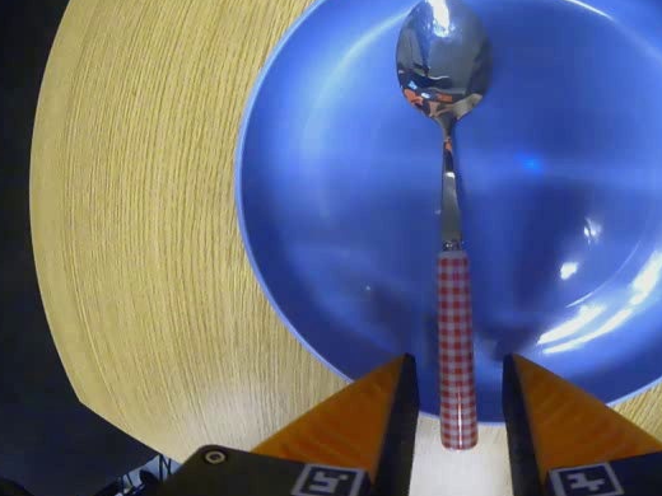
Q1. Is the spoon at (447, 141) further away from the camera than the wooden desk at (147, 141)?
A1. No.

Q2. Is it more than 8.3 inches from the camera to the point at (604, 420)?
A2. No.

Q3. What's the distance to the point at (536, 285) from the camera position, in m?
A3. 0.148 metres.

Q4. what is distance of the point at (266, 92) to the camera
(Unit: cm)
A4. 14.9 centimetres.

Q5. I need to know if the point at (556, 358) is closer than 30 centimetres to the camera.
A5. Yes.

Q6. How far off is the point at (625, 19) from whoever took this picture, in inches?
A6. 4.1 inches.

